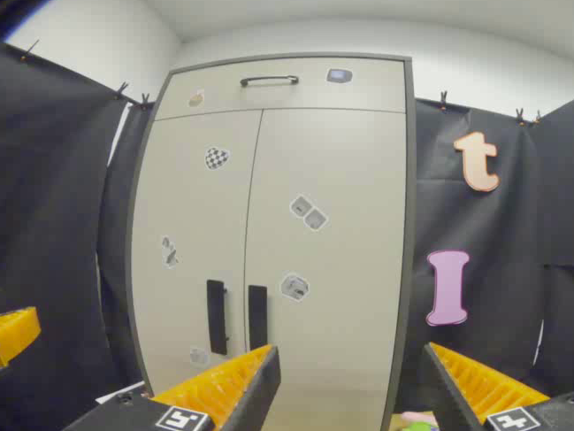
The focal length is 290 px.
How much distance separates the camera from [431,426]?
0.480m

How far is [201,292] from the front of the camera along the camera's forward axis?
46.8 centimetres

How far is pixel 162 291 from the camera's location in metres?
0.482

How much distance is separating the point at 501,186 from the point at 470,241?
0.979 ft

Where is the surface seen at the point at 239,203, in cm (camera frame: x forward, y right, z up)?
(47.5, -8.1, 2.4)

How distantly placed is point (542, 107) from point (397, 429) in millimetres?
1695

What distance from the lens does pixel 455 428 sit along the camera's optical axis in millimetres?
62

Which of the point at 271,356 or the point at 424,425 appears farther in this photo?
the point at 424,425

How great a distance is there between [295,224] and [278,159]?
128 millimetres

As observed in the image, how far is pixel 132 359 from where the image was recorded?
2.995 ft

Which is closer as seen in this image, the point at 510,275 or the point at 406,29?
the point at 510,275

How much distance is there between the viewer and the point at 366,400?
384mm

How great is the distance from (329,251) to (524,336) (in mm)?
1012

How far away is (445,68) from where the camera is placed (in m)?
1.050

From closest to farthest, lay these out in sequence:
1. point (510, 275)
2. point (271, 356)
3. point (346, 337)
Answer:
1. point (271, 356)
2. point (346, 337)
3. point (510, 275)

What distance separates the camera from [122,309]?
0.950 metres

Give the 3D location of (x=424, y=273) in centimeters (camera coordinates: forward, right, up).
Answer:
(86.9, 46.8, -22.1)

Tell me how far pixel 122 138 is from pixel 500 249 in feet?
5.355

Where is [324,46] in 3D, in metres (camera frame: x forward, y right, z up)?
(1.203, 0.129, 0.981)

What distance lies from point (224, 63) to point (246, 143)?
0.871 feet

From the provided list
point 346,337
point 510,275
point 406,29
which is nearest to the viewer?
point 346,337

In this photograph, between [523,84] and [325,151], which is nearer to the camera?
[325,151]

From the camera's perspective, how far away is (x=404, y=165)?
42.5cm
